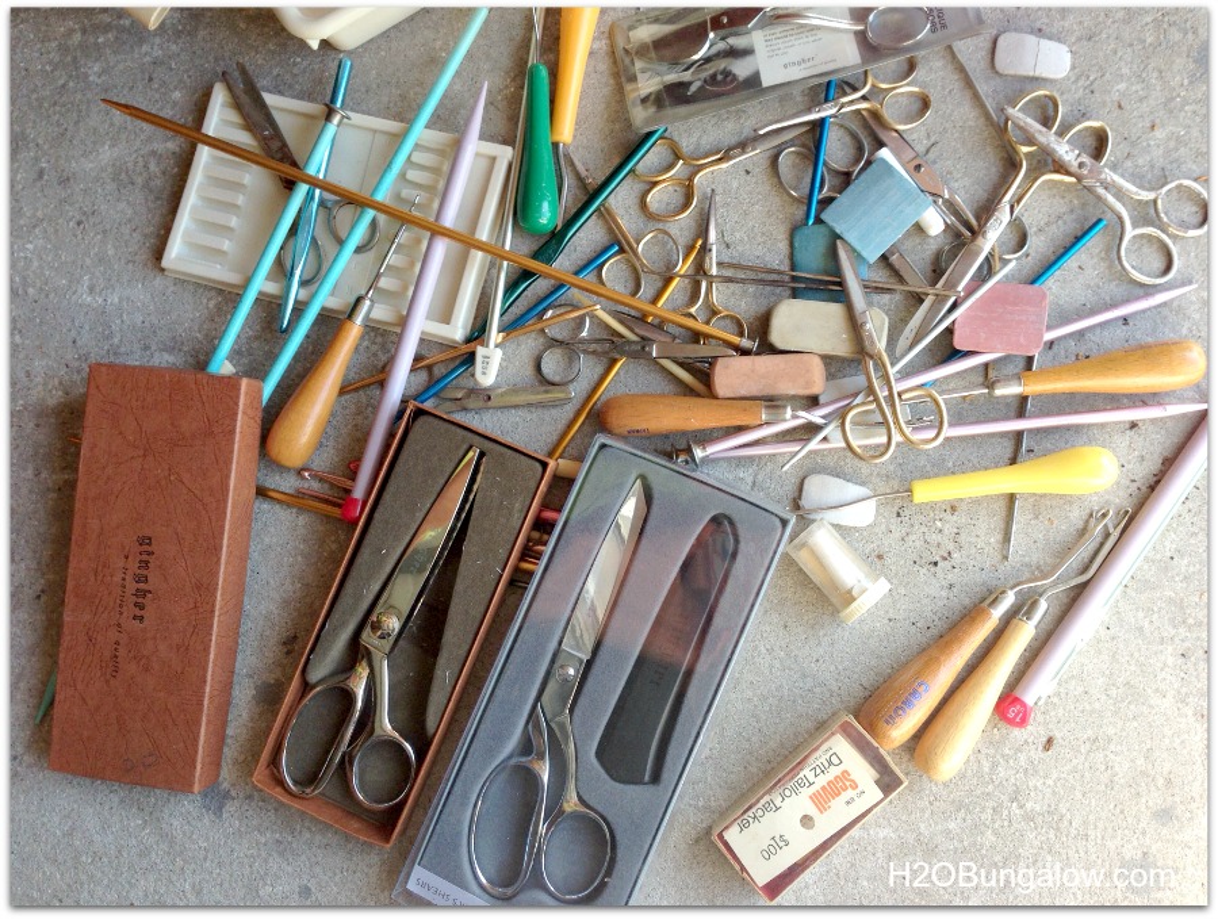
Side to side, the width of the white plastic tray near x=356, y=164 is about 120 mm.
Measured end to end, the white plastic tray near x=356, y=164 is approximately 187 mm.
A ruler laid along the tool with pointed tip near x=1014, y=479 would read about 192 mm.
